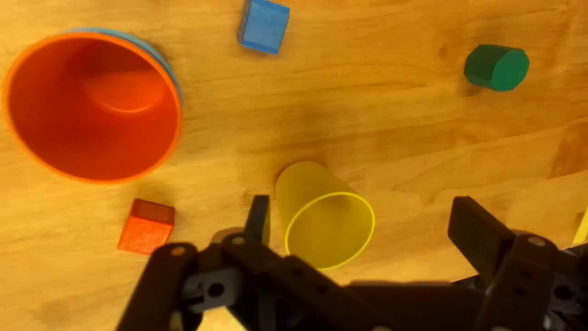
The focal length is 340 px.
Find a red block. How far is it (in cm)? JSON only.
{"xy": [149, 222], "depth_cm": 28.5}
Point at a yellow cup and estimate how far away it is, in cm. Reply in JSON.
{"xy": [325, 214], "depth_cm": 32.4}
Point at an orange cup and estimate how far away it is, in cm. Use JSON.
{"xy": [93, 94], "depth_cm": 23.9}
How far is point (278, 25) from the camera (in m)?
0.241
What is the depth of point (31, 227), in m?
0.289
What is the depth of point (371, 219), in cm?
27.9
